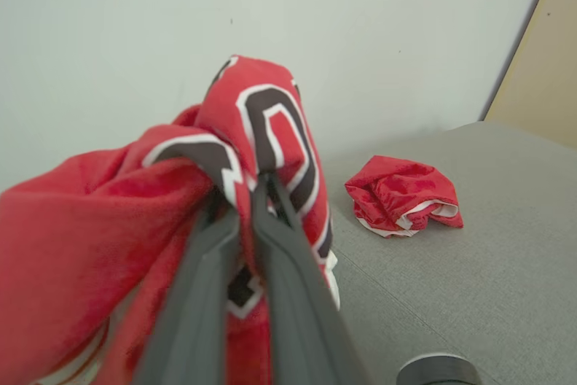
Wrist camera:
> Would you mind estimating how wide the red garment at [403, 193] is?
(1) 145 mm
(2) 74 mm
(1) 145 mm
